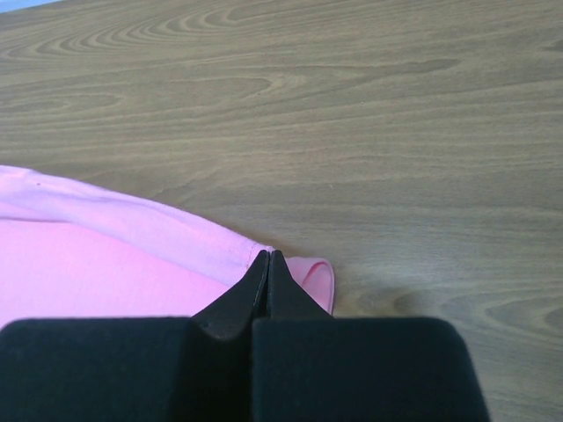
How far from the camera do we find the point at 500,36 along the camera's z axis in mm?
233

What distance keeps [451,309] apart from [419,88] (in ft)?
0.488

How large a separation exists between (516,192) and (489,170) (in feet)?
0.064

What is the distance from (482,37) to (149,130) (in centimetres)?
26.7

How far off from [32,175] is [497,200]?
354 mm

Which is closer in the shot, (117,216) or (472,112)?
(472,112)

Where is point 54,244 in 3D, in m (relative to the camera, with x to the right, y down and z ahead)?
(-0.198, 0.027, 0.298)

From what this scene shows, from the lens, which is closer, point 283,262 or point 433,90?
point 283,262

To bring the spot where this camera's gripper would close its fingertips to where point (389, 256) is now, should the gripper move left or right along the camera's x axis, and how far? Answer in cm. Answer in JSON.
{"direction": "right", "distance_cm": 7.1}

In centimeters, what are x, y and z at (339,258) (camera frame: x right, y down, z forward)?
(3.7, 2.9, 22.5)

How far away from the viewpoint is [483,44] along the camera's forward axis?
23.5 centimetres

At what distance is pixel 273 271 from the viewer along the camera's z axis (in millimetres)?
117

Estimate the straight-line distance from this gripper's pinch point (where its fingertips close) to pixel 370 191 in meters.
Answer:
0.109

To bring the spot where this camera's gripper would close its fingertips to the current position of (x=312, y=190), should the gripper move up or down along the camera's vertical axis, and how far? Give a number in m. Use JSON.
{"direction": "up", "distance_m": 0.035}

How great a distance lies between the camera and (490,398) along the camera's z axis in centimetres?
18.2

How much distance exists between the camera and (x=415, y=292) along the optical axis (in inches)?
8.13

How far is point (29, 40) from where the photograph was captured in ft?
1.294

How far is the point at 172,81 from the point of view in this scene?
311mm

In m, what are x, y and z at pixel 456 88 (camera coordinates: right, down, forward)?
(0.117, -0.085, 0.232)

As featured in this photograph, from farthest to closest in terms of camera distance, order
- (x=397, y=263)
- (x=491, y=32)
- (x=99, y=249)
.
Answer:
1. (x=99, y=249)
2. (x=491, y=32)
3. (x=397, y=263)

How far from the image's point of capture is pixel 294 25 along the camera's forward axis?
28.7 cm

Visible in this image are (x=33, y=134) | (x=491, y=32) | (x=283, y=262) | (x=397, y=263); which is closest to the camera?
(x=283, y=262)

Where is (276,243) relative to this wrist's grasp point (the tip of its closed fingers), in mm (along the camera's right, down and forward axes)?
(1, 2, 91)

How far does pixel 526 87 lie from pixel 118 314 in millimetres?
323

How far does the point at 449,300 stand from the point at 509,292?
0.032 m

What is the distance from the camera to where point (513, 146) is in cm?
21.2

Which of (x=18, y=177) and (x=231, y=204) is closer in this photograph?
(x=231, y=204)
